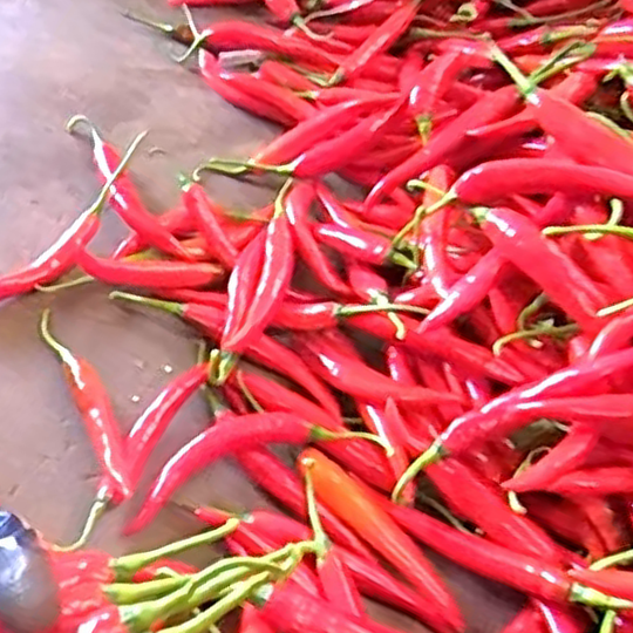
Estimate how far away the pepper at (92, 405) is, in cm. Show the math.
Endpoints: (47, 308), (126, 498)
Physical size ≈ 12.0 cm
Size in the image = √((126 - 47)² + (498 - 308)²) = 206 px
Focal length ≈ 800 px
Distance from the camera = focal length · physical size / size in the image = 800 · 12.0 / 206 = 46.6 cm
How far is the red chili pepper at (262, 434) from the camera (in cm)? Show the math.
Endpoints: (126, 533), (378, 437)
Physical size ≈ 15.0 cm
Size in the image = √((378 - 126)² + (533 - 437)²) = 270 px
Distance from the camera = focal length · physical size / size in the image = 800 · 15.0 / 270 = 44.4 cm
